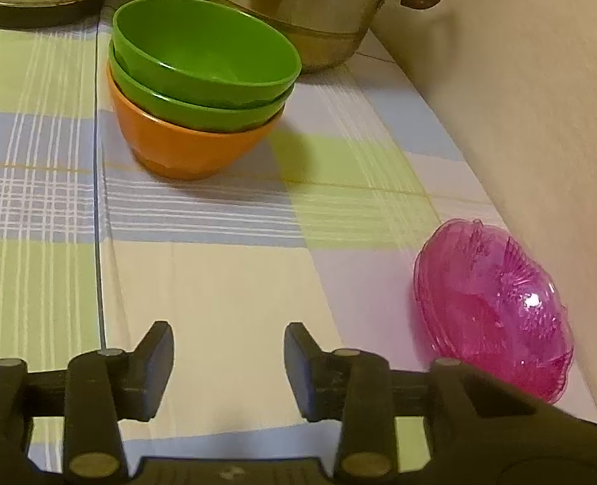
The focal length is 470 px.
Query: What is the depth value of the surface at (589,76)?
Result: 43.5 cm
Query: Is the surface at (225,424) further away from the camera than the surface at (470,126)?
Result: nope
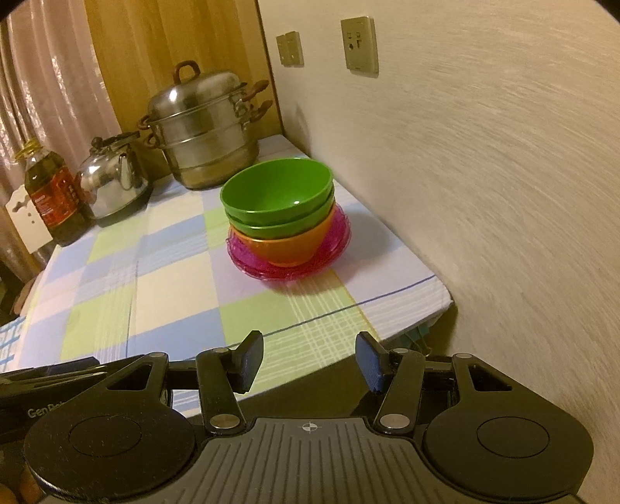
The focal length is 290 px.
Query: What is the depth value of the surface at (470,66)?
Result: 18.3 cm
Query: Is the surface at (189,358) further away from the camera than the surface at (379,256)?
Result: nope
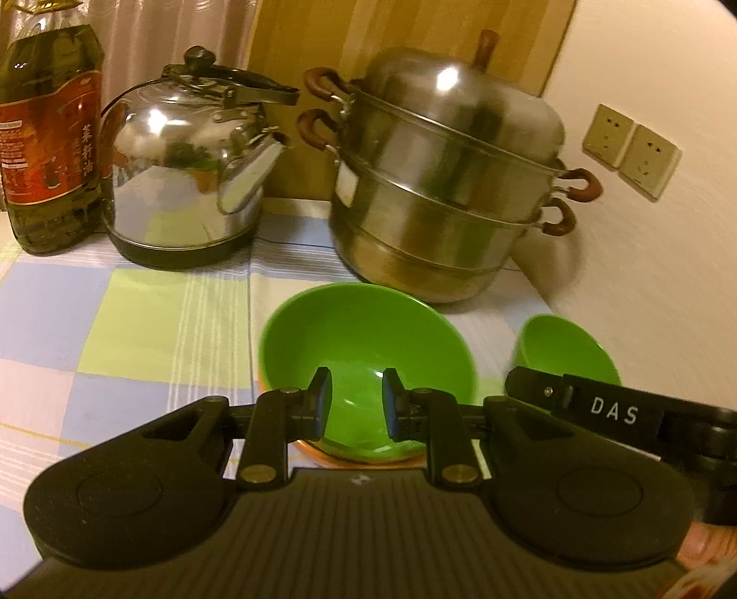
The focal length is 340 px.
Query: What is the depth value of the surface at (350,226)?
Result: 40.7 cm
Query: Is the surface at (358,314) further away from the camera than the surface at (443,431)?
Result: yep
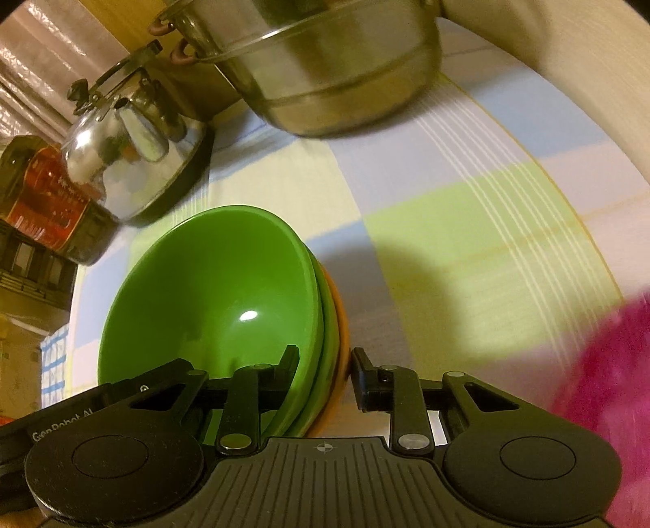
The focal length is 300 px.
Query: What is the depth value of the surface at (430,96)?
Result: 29.3 cm
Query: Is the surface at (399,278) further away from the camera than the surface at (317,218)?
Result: nope
